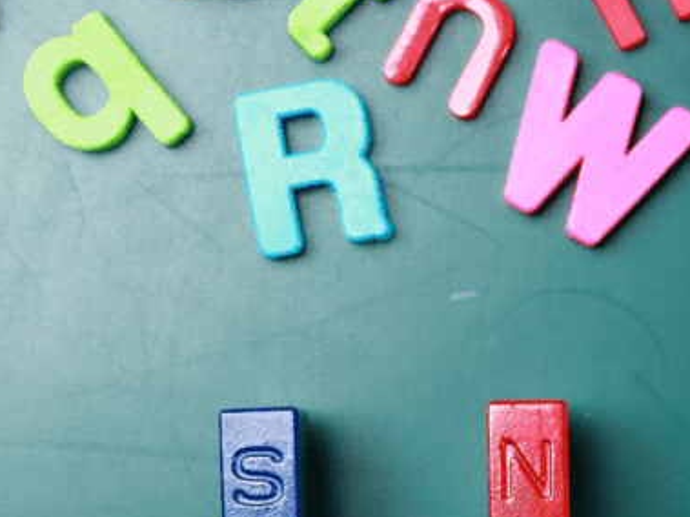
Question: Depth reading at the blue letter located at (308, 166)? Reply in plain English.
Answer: The blue letter located at (308, 166) sits 310 millimetres from the camera.

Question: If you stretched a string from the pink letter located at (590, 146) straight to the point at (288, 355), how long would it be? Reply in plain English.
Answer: The pink letter located at (590, 146) and the point at (288, 355) are 91 millimetres apart.

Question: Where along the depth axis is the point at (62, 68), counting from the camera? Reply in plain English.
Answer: The point at (62, 68) sits 314 millimetres from the camera.

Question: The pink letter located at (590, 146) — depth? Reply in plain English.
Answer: The z-distance from the camera to the pink letter located at (590, 146) is 308 millimetres.

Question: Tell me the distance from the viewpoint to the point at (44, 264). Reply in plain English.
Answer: The point at (44, 264) appears at a camera distance of 319 millimetres.

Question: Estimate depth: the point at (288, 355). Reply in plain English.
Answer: The point at (288, 355) lies at roughly 315 millimetres from the camera.

